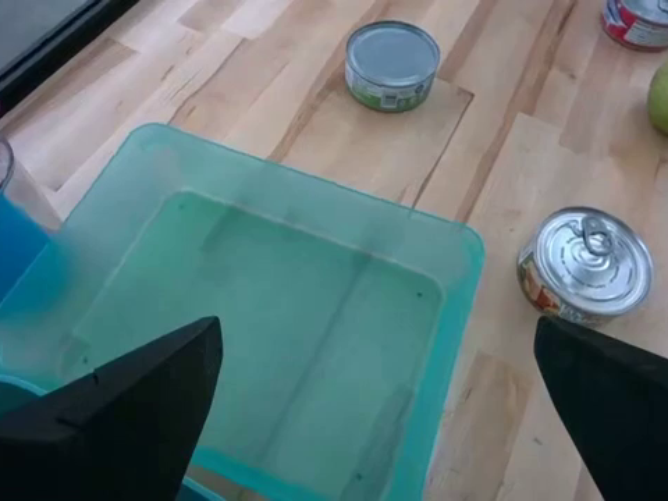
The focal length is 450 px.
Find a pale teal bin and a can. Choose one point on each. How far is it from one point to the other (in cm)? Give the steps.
Pale teal bin: pixel (205, 234), depth ≈ 35.4 cm
Can: pixel (394, 54), depth ≈ 40.4 cm
Difference in the image plane ≈ 22.5 cm
Depth difference = 40.4 - 35.4 = 5.0 cm
Straight-line distance = sqrt(difference in the image plane^2 + depth difference^2) = sqrt(22.5^2 + 5.0^2) = 23.0 cm
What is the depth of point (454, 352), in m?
0.255
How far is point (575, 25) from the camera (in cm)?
48.2
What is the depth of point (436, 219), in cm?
29.2
